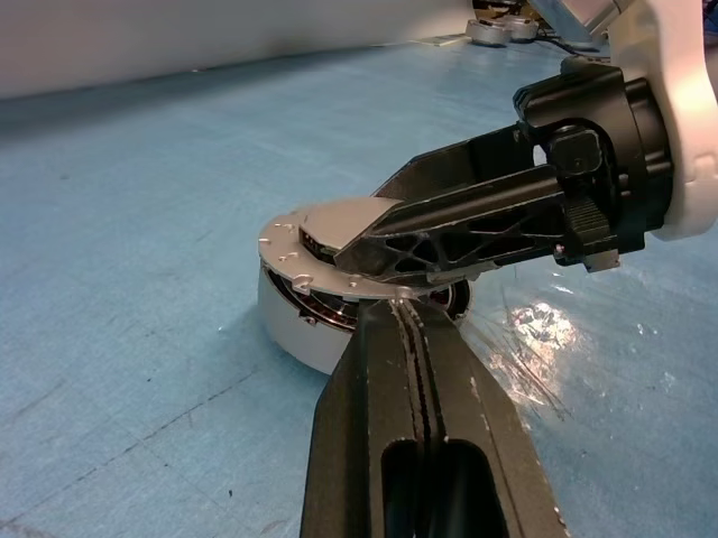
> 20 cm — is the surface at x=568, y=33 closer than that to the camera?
Yes
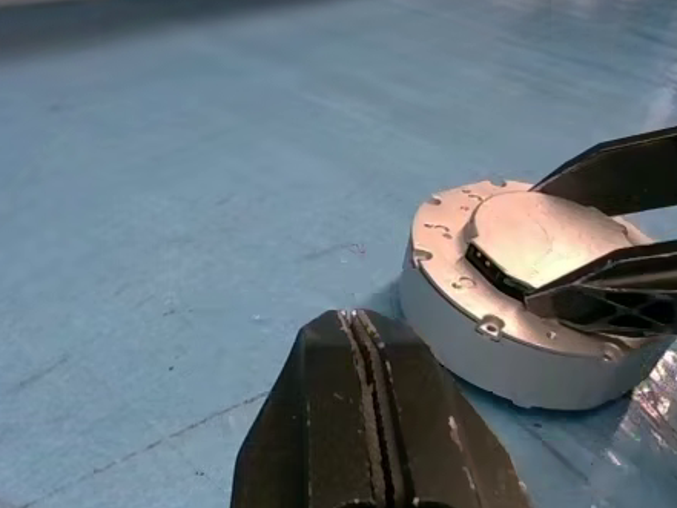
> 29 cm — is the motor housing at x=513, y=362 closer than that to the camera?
Yes
